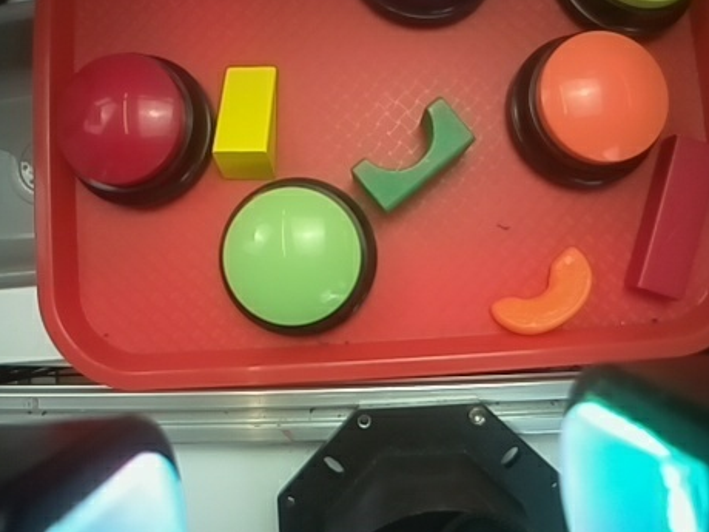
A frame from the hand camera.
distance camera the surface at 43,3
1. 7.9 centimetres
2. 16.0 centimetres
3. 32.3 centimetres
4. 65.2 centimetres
3.
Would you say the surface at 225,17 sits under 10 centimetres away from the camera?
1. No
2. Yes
1.
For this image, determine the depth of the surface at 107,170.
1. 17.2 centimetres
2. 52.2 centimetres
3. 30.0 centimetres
3.
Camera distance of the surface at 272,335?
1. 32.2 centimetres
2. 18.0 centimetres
1.
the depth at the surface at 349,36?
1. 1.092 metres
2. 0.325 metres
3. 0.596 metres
2.
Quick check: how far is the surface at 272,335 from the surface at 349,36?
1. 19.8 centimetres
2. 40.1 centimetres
1.
